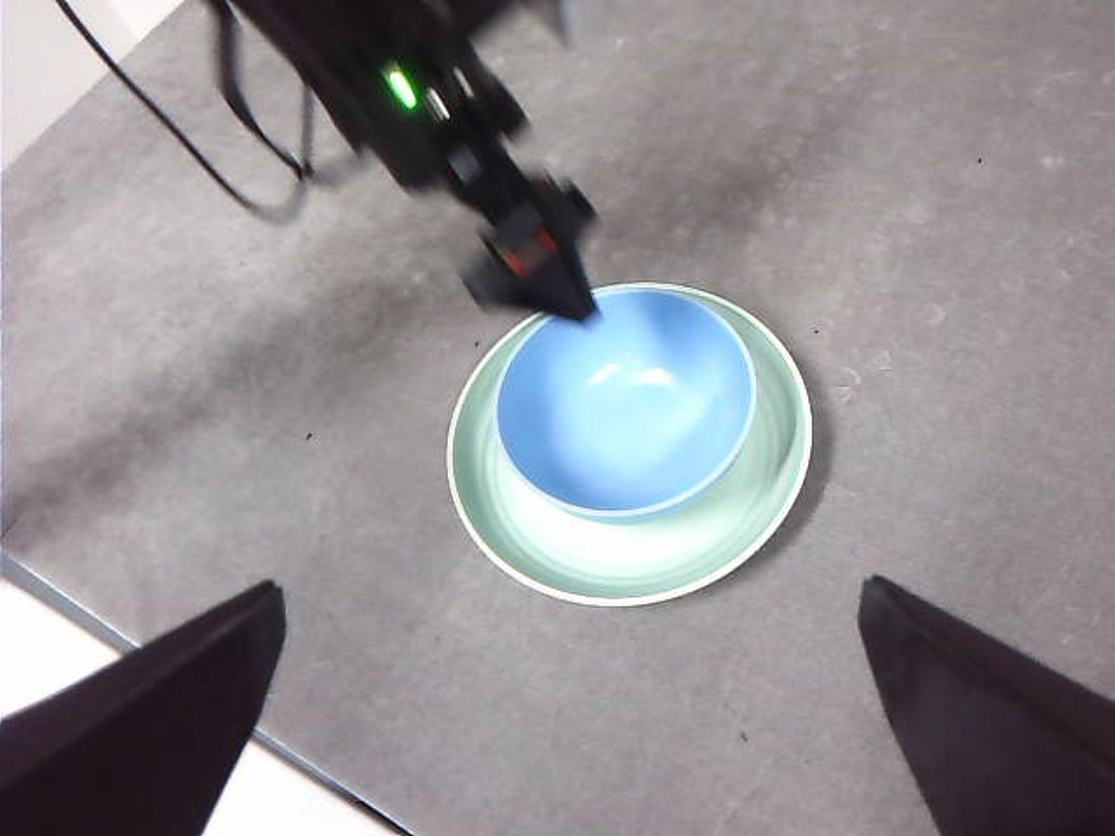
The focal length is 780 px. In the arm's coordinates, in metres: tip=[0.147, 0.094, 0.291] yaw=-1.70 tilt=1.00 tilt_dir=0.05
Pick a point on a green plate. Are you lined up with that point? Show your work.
Green plate: at (567, 556)
Going straight down, the gripper lands at: (731, 832)
Error right in the image: about -0.073 m
Error up in the image: about 0.132 m
Image right, in the arm's axes = (cos(yaw), sin(yaw)) = (cos(-1.70), sin(-1.70)) = (-0.129, -0.992)
Image up, in the arm's axes = (-sin(yaw), cos(yaw)) = (0.992, -0.129)
Move = error right * image right + error up * image up = -0.073 * (-0.129, -0.992) + 0.132 * (0.992, -0.129) = (0.140, 0.055) m
Target = tip + move = (0.147, 0.094) + (0.140, 0.055) = (0.287, 0.149) m
Distance to move = sqrt(0.140^2 + 0.055^2) = 0.150 m
Lined up (within 0.02 m)? 0.150 >= 0.02, so no
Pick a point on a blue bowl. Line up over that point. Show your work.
Blue bowl: at (624, 410)
Going straight down, the gripper lands at: (731, 832)
Error right in the image: about -0.038 m
Error up in the image: about 0.219 m
Image right, in the arm's axes = (cos(yaw), sin(yaw)) = (cos(-1.70), sin(-1.70)) = (-0.129, -0.992)
Image up, in the arm's axes = (-sin(yaw), cos(yaw)) = (0.992, -0.129)
Move = error right * image right + error up * image up = -0.038 * (-0.129, -0.992) + 0.219 * (0.992, -0.129) = (0.222, 0.009) m
Target = tip + move = (0.147, 0.094) + (0.222, 0.009) = (0.369, 0.103) m
Distance to move = sqrt(0.222^2 + 0.009^2) = 0.222 m
Lined up to begin with (within 0.02 m)? 0.222 >= 0.02, so no
